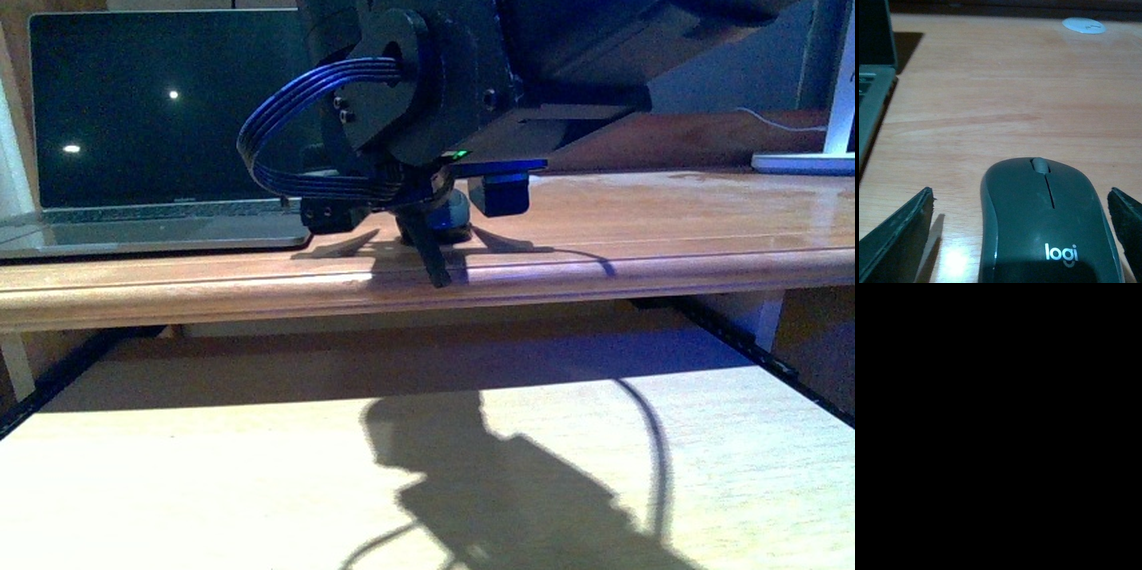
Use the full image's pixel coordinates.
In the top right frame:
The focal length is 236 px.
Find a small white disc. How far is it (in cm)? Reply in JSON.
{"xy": [1083, 25], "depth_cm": 37.9}
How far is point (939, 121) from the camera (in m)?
0.187
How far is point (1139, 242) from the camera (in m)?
0.082
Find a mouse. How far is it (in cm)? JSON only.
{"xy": [1046, 230], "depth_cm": 9.0}
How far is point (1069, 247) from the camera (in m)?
0.085
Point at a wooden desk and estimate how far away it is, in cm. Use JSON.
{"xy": [1005, 106], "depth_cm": 20.7}
